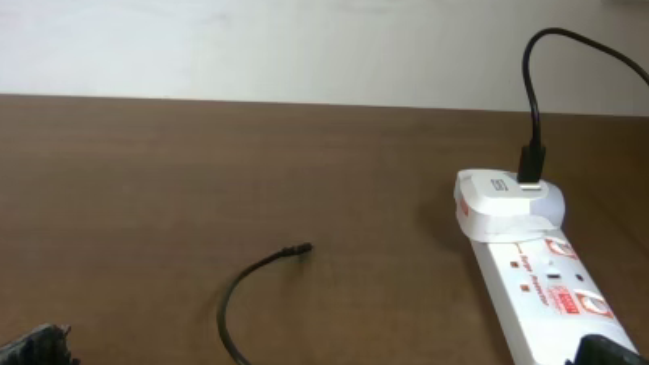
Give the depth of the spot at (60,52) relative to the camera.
Approximately 585 mm.
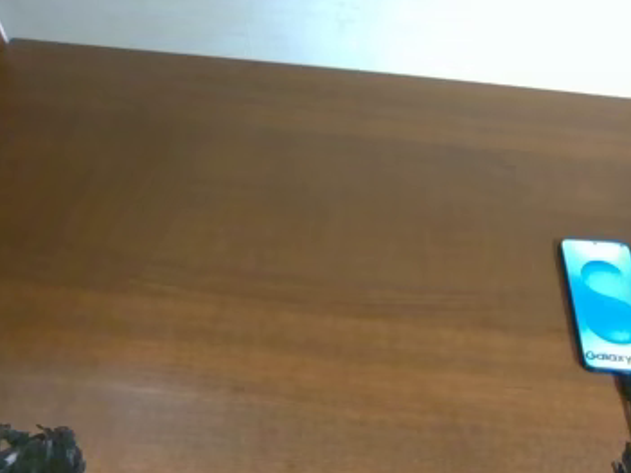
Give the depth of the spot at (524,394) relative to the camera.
Approximately 484 mm.
